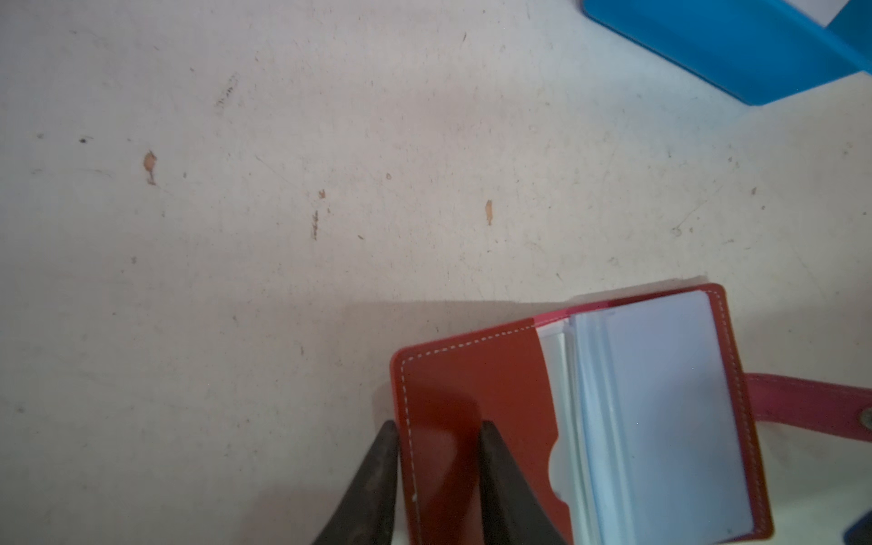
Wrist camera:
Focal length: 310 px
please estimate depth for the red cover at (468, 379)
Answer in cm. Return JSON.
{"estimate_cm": 10.0}

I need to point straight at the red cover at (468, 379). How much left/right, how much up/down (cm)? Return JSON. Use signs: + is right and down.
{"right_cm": 1.0, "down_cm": -1.2}

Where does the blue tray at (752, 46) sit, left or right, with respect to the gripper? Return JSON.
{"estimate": "right"}

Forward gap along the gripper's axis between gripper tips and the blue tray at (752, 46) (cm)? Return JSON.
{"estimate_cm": 9.4}

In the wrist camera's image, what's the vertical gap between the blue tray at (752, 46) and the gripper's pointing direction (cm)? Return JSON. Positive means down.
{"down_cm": -10.9}

